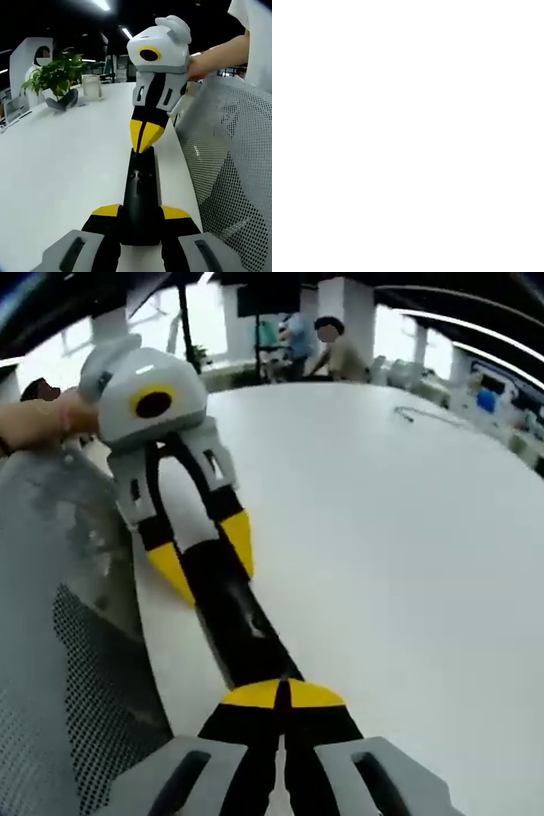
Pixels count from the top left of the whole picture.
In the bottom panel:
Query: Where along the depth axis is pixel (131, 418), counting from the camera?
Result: About 11.9 cm
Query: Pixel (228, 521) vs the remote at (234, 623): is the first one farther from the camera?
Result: Yes
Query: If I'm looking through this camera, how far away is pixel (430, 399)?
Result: About 206.9 cm
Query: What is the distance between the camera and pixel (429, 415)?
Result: About 57.7 cm
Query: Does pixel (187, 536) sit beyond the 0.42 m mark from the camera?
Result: No
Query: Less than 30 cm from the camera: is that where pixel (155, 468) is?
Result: Yes
